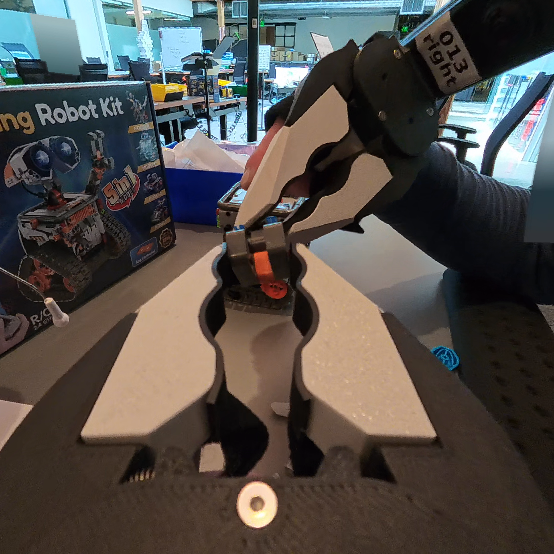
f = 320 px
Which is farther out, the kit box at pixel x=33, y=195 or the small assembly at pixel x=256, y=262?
the kit box
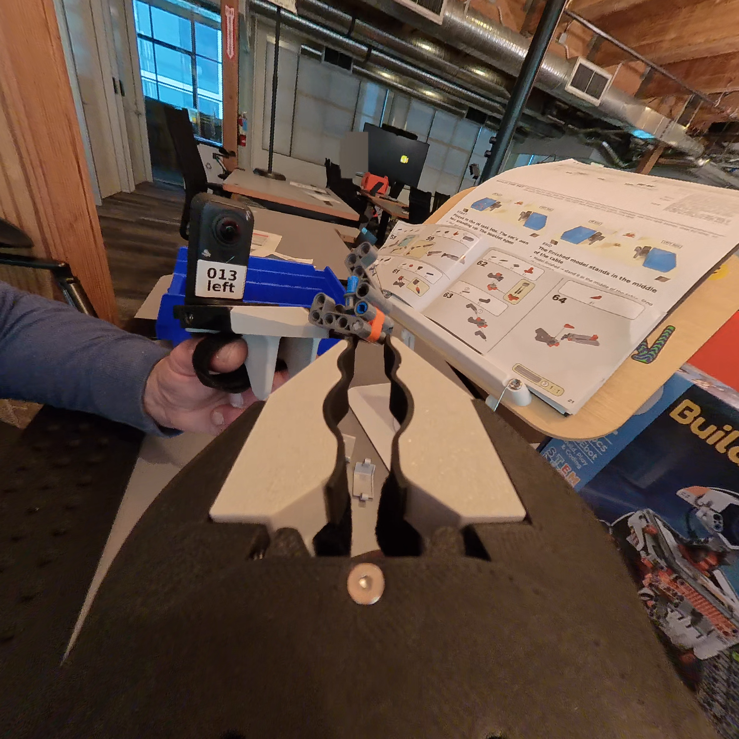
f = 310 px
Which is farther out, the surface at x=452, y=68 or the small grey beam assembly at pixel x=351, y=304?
the surface at x=452, y=68
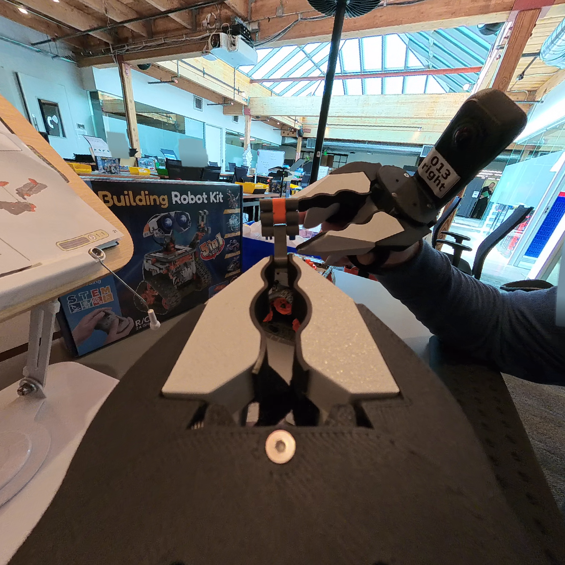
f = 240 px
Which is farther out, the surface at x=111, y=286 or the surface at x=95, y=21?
the surface at x=95, y=21
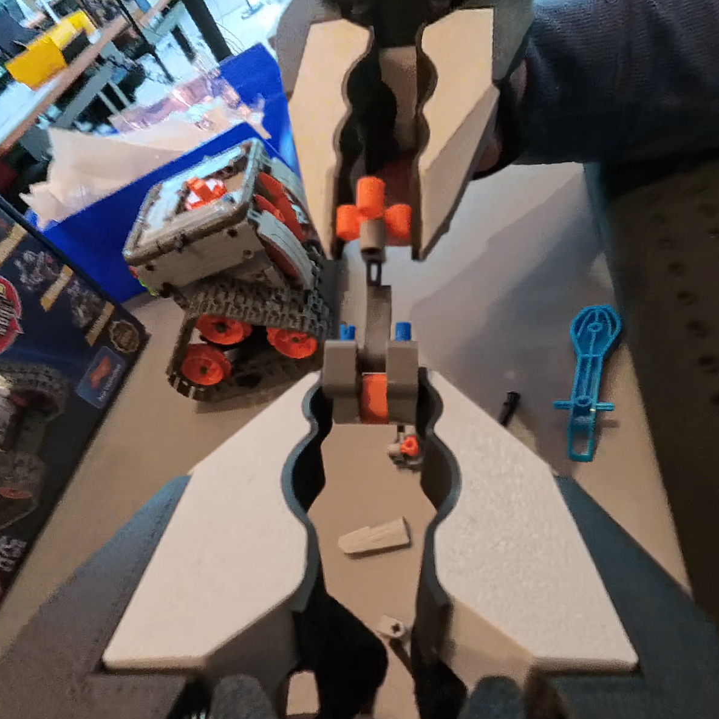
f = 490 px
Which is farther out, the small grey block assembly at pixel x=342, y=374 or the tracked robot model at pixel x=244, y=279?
the tracked robot model
